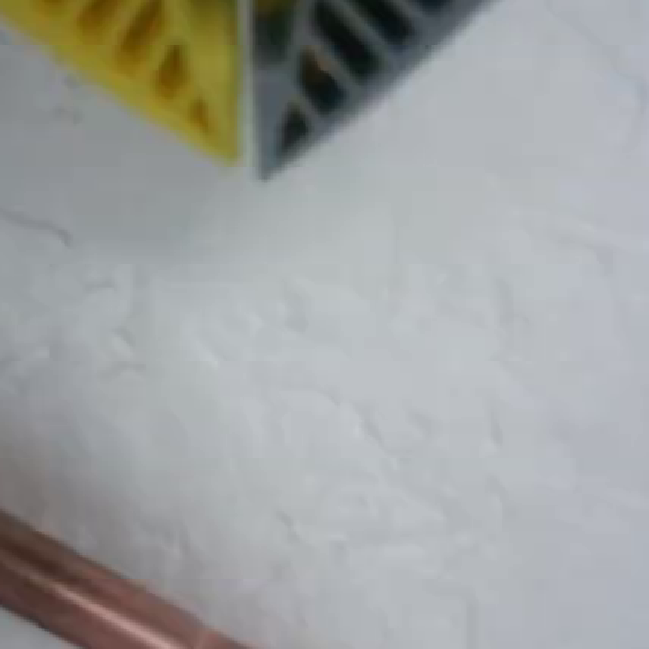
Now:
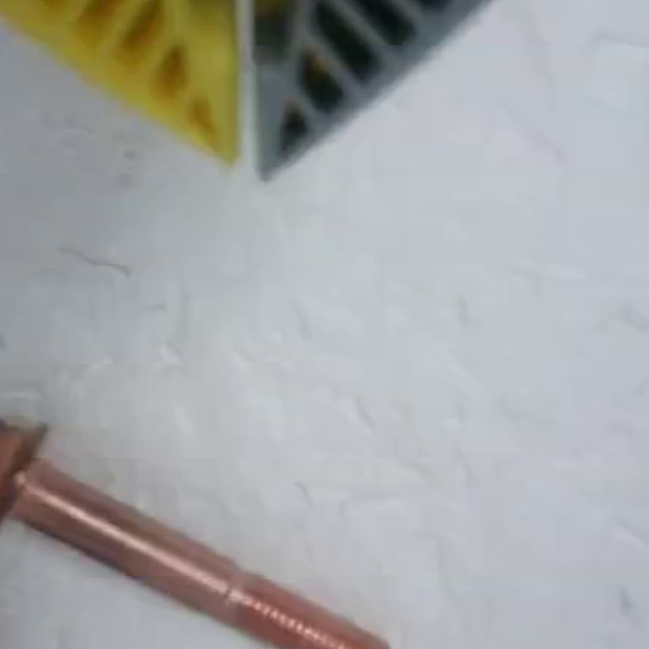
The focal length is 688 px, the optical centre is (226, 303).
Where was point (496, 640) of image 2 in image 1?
out of view
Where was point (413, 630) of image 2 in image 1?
out of view
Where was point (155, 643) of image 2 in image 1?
out of view
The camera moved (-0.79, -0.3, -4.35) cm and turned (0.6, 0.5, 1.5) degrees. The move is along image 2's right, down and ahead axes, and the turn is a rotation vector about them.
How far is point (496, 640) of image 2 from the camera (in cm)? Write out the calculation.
Same point in image 1: out of view, so can't triangulate
Estimated depth ≈ 18.7 cm
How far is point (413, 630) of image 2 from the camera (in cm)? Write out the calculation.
Same point in image 1: out of view, so can't triangulate
Estimated depth ≈ 18.8 cm
